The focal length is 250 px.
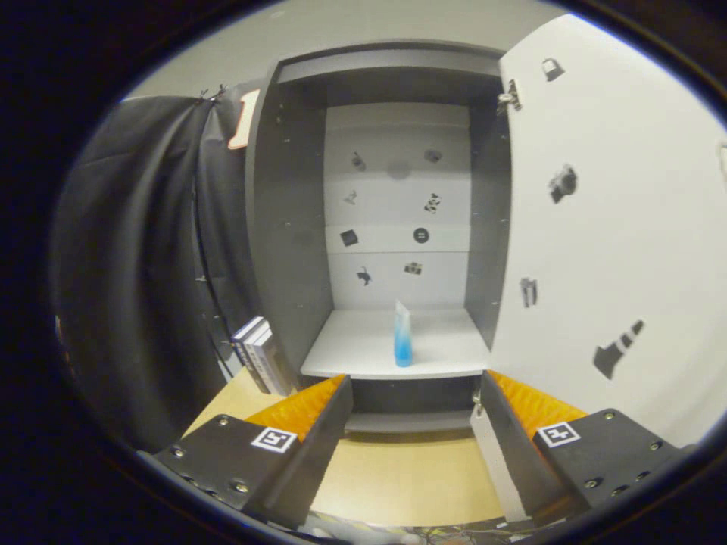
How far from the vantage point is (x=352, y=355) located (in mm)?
427

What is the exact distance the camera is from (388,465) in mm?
393

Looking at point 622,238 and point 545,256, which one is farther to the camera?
point 545,256

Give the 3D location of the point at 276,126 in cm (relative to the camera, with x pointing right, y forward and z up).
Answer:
(-14.7, 29.7, 25.0)

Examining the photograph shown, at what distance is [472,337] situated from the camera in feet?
1.456

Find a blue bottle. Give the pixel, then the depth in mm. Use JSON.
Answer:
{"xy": [403, 337], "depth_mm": 381}

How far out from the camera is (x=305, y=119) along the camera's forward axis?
0.396 m

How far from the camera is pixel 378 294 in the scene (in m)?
0.640

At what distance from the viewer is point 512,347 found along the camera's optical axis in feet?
0.820

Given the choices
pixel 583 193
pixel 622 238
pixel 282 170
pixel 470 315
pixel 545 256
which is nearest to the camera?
pixel 622 238

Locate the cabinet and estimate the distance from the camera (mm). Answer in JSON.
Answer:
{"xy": [382, 189], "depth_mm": 564}

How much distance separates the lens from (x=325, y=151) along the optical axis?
547 millimetres

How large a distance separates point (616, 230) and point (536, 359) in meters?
0.170

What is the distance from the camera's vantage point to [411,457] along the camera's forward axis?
406mm

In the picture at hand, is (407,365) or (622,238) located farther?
(407,365)

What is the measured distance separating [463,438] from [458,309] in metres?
0.387

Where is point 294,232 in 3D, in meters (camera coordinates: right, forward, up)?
(-0.125, 0.430, 0.081)

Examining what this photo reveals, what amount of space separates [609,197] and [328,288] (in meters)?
0.593

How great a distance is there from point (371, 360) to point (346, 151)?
20.98 inches

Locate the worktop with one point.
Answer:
[404, 477]
